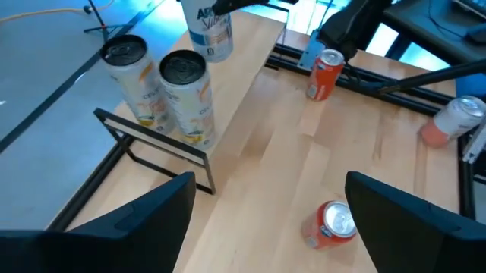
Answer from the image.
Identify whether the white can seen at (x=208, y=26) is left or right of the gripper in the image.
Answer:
Left.
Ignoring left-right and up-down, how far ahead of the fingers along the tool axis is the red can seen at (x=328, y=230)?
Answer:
0.202 meters.
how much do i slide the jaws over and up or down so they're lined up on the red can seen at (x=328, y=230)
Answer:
0.114 meters to the right, then 0.200 meters down.
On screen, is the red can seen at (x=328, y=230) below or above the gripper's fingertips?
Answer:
Below.
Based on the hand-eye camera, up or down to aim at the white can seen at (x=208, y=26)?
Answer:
Up.
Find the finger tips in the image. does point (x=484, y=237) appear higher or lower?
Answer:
Lower.
